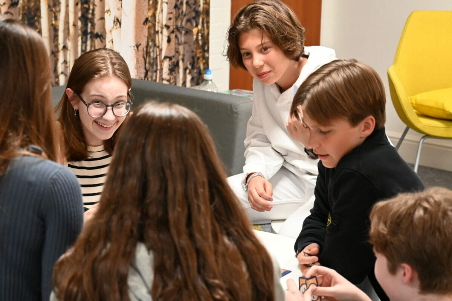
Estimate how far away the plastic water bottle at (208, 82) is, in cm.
395.5
